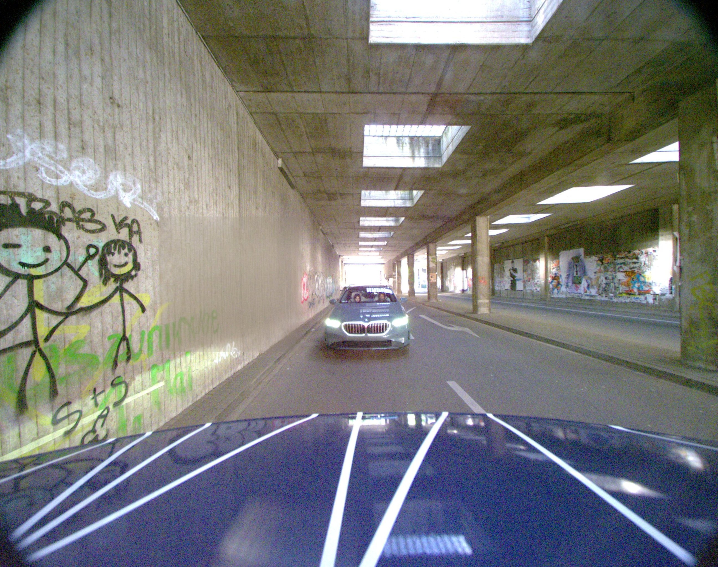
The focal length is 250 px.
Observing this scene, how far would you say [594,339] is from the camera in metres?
6.31

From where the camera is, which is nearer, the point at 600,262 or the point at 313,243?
the point at 313,243

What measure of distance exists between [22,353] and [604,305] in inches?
771

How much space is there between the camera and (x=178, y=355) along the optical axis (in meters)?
2.97

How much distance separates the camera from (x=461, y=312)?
11927 millimetres

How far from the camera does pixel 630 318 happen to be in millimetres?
10329

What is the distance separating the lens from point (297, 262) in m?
9.06

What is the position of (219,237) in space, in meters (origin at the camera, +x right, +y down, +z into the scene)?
(-2.20, -0.75, 3.92)

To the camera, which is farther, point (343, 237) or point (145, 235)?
point (343, 237)

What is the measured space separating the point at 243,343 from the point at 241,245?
5.96 ft

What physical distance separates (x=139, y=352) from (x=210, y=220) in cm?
200

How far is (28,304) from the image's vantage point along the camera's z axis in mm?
1641

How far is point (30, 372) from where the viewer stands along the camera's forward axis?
64.7 inches

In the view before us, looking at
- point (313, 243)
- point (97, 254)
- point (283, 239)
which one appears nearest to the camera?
point (97, 254)

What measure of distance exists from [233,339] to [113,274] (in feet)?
7.53

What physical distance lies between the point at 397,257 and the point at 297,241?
23.5 meters

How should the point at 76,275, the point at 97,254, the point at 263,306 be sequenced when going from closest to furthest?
the point at 76,275 < the point at 97,254 < the point at 263,306

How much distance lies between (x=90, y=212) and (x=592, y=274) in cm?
1977

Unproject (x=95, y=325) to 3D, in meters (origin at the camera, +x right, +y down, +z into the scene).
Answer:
(-2.15, 0.32, 2.05)

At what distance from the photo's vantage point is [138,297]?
8.07 ft

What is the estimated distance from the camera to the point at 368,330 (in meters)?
4.92

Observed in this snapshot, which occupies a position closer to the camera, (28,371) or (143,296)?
(28,371)

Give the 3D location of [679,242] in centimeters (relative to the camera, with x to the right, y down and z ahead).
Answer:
(487, -67, 385)
